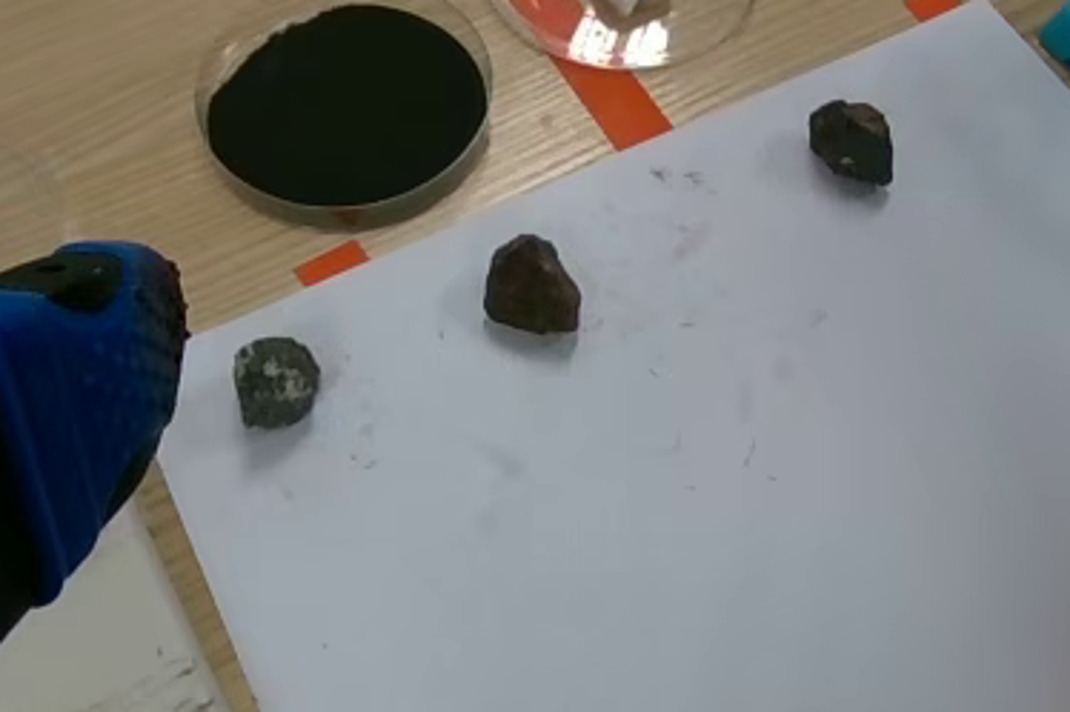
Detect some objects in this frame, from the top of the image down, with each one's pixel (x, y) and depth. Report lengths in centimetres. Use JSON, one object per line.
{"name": "black powder", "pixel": [341, 104], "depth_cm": 34.4}
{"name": "dark rock", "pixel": [853, 141], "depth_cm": 32.7}
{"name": "dark rock", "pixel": [527, 287], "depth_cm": 30.0}
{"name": "dark rock", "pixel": [276, 378], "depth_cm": 28.0}

